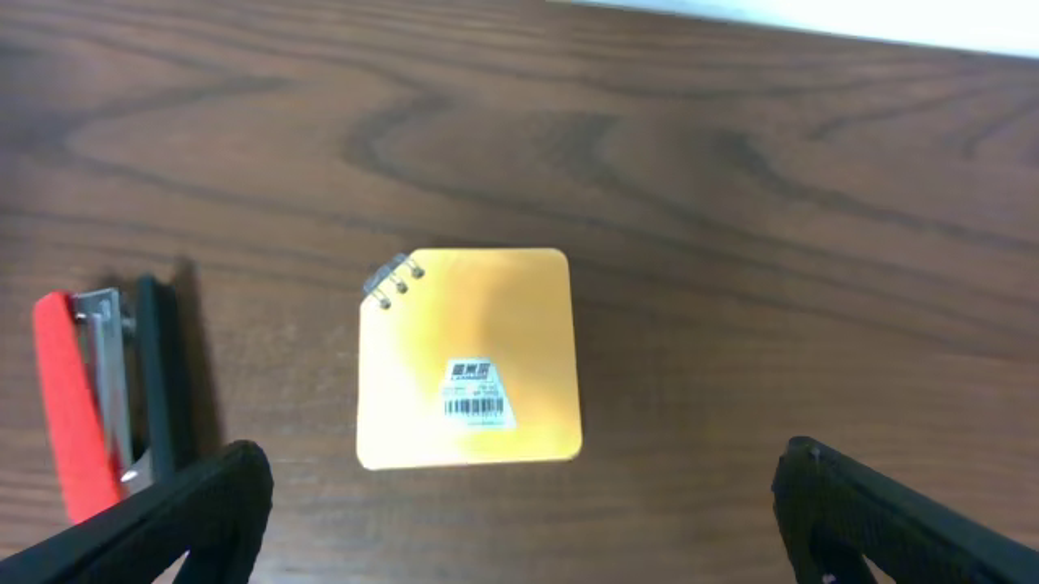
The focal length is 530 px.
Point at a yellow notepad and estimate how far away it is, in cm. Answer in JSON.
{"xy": [466, 362], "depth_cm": 19.6}
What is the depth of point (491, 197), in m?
0.227
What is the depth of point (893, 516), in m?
0.067
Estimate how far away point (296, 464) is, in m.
0.193
